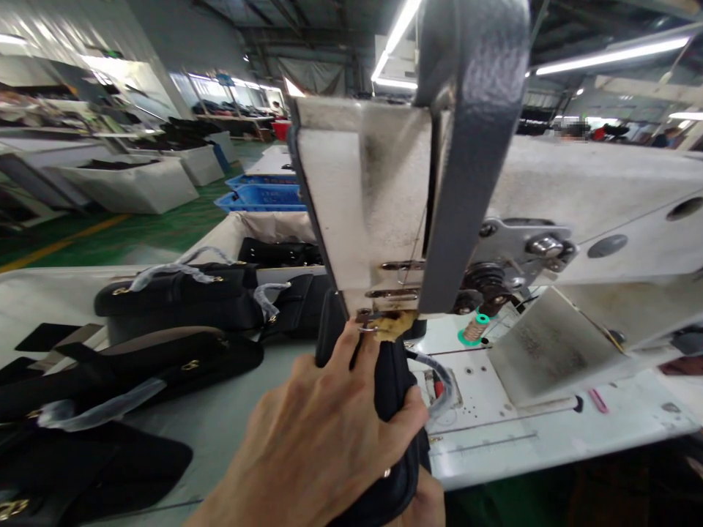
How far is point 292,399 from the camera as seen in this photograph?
16.6 cm

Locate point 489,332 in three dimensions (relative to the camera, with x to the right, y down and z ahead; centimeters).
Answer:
(36.4, 25.0, 54.0)

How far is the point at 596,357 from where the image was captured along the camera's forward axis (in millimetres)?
206

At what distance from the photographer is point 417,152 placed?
0.079 m

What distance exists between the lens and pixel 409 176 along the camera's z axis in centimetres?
8.3

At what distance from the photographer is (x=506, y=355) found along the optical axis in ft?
1.364

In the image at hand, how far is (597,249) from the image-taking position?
0.094 meters

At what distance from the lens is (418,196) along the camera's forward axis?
87 millimetres

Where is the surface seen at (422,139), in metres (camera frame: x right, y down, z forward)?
(0.025, -0.058, 0.077)

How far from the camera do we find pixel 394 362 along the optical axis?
8.43 inches

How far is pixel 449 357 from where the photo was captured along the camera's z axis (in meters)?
0.518
